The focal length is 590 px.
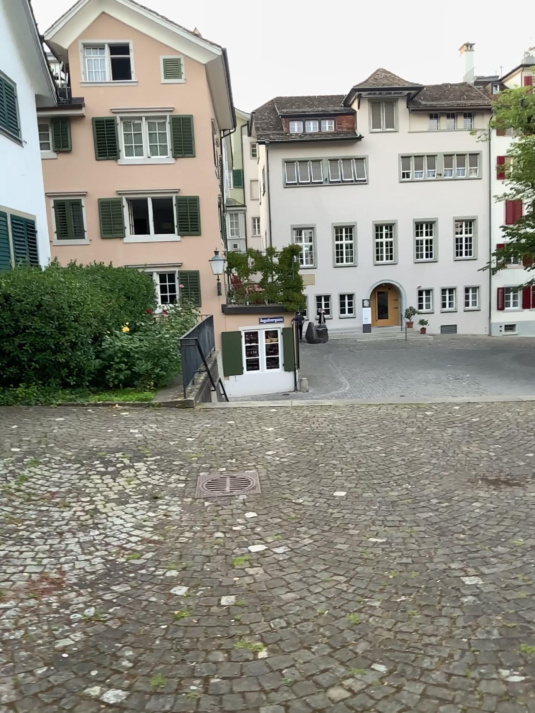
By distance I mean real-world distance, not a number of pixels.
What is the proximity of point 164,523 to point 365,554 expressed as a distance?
152 centimetres

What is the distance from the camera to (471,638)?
277cm

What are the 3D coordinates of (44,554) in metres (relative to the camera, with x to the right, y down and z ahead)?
(-1.46, 1.30, 3.87)

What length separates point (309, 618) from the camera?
300 centimetres

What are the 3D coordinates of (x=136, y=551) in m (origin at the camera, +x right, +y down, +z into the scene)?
(-0.87, 1.30, 3.91)

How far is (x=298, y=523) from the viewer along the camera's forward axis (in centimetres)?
438

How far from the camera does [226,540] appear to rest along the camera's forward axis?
4090mm

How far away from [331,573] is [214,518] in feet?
4.21

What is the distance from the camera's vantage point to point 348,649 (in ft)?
8.87

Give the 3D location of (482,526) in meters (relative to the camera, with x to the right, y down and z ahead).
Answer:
(1.49, 1.20, 4.14)

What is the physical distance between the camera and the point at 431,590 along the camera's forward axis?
10.6ft

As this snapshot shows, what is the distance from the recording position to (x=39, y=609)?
3143mm

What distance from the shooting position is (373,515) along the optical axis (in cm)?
447

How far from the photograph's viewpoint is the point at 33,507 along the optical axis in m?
4.68
